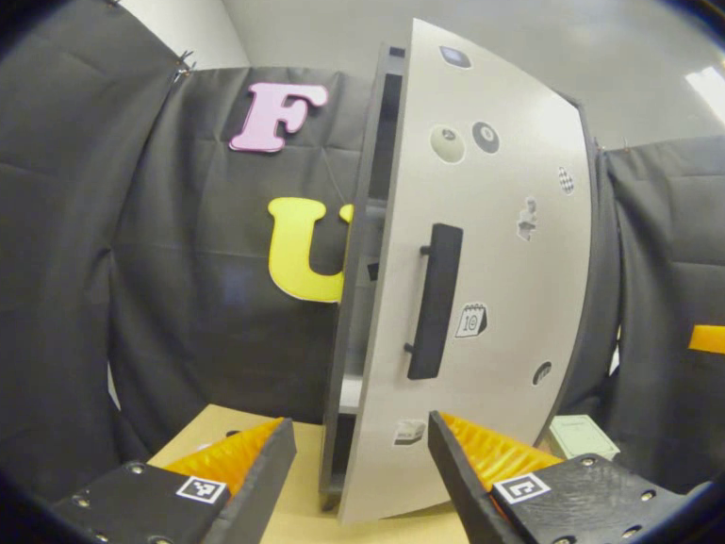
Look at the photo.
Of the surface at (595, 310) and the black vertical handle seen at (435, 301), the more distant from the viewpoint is the surface at (595, 310).
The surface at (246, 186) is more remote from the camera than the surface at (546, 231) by 43.1 centimetres.
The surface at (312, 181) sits 84.7 centimetres from the camera.
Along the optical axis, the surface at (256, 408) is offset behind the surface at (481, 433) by 70.1 centimetres.
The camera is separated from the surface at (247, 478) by 8.1 centimetres.
